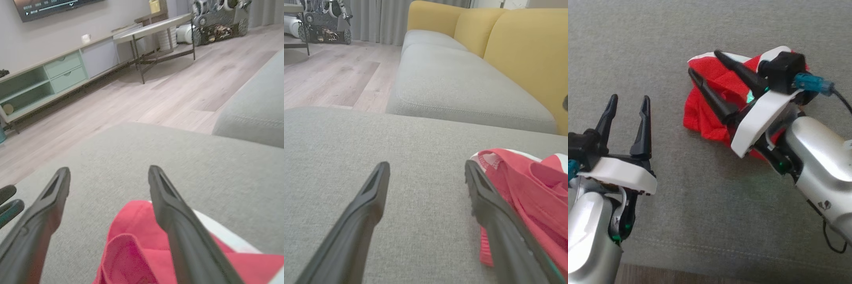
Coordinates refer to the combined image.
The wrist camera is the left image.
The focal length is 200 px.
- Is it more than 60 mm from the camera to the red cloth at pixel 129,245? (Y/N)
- Y.
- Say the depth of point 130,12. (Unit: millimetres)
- 2844 mm.
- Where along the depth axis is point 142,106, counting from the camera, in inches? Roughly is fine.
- 61 in.
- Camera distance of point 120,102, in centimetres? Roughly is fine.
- 178 cm.
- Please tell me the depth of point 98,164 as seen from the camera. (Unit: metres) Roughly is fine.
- 0.36 m.
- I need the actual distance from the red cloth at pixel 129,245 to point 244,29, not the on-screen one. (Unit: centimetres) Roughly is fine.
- 333 cm.
